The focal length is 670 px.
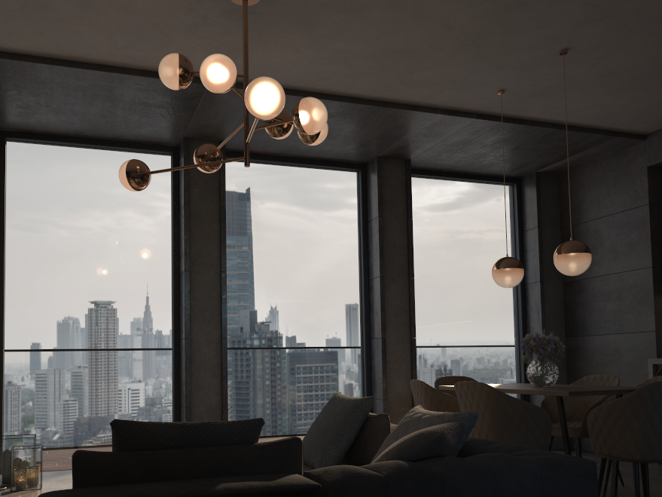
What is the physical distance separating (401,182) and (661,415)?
3.79 metres

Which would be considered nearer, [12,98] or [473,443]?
[473,443]

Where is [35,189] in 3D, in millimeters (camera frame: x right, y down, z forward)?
(-2567, -508, 5800)

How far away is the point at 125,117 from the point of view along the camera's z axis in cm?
557

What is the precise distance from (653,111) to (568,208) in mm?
1667

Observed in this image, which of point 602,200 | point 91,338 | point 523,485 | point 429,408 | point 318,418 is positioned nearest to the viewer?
point 523,485

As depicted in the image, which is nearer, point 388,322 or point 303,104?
point 303,104

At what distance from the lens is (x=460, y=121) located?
19.3 feet

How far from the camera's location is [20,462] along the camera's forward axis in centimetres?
336

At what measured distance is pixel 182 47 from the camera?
454 centimetres

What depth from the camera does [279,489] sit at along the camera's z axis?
2.02 meters

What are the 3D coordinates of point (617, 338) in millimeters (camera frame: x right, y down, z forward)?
(2840, 891, 6615)

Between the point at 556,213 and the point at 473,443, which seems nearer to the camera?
the point at 473,443

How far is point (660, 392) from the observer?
3570 millimetres

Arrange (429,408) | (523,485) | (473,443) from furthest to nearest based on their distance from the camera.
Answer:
(429,408)
(473,443)
(523,485)

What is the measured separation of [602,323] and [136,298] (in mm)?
4614

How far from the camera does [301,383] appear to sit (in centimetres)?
638

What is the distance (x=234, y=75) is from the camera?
11.3 ft

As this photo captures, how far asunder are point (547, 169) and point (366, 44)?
3533 mm

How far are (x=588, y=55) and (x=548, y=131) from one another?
1.40 metres

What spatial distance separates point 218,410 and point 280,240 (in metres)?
1.77

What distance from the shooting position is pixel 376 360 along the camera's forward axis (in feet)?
21.4

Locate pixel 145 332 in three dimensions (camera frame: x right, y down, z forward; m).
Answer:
(-1.68, 0.75, 5.93)
